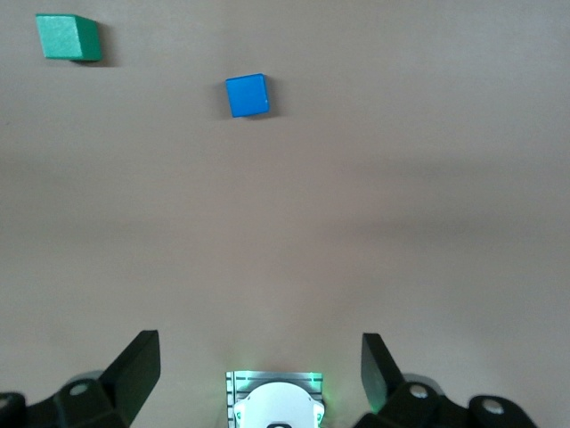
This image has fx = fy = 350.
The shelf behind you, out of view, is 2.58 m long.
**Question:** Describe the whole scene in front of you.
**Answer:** A plain greyish-beige surface fills most of the view, with a green block near the top left corner and a blue cube to its right. Two black gripper fingers reach in from the bottom left and bottom right. Between them at the bottom edge is a white rounded part with a greenish glow around it.

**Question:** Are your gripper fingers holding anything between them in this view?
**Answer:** No, they aren't holding anything.

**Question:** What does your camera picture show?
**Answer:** It shows a green block and a blue cube on a plain greyish-beige surface, with dark gripper fingers at the bottom edge.

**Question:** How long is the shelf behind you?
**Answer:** 2.58 m

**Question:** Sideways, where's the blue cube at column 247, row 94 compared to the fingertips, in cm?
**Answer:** Looks like 3.9 cm left.

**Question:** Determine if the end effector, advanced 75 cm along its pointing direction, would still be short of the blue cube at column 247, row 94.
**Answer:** No

